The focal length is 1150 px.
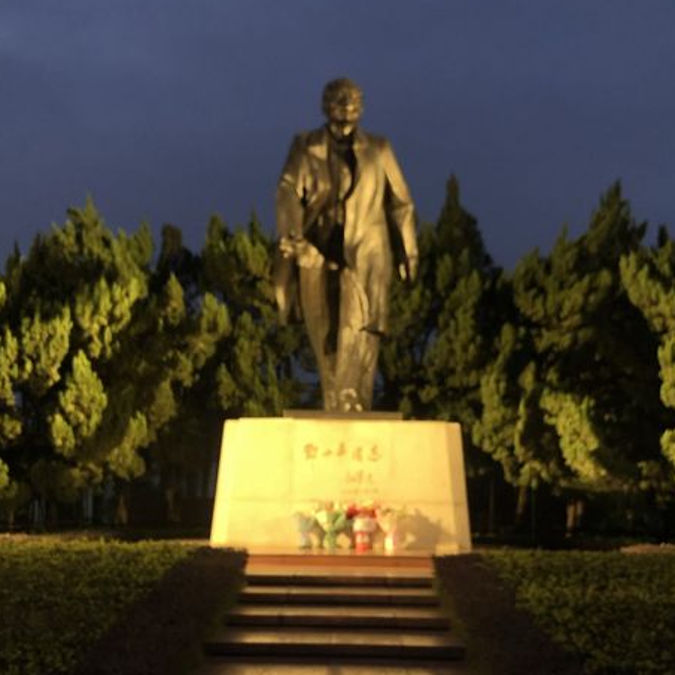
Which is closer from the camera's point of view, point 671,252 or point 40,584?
point 40,584

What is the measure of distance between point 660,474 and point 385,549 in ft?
28.6

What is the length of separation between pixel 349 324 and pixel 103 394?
6.97 metres

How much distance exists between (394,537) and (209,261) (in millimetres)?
12333

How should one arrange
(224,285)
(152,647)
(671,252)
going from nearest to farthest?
1. (152,647)
2. (671,252)
3. (224,285)

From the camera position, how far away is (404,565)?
31.2 ft

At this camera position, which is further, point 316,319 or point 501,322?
point 501,322

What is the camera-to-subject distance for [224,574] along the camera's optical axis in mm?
8352

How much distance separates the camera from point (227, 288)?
22.1m

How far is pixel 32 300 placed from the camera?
1754 centimetres

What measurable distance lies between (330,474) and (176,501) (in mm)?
13750

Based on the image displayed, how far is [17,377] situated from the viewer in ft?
54.7

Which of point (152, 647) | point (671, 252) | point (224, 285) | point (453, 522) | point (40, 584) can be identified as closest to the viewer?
point (152, 647)

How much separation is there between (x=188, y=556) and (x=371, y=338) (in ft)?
11.0

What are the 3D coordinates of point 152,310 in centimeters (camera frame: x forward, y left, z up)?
(1977, 318, 46)

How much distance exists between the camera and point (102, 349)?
18407 mm

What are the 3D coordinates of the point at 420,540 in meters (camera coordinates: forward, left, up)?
(10.67, -0.78, -1.89)

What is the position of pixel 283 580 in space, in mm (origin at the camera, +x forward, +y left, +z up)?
(8812, 414, -1876)

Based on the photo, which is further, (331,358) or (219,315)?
(219,315)

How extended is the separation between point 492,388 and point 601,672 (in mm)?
13576

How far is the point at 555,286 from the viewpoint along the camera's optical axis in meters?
19.7

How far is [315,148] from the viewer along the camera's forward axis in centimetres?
1155

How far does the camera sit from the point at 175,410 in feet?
65.5
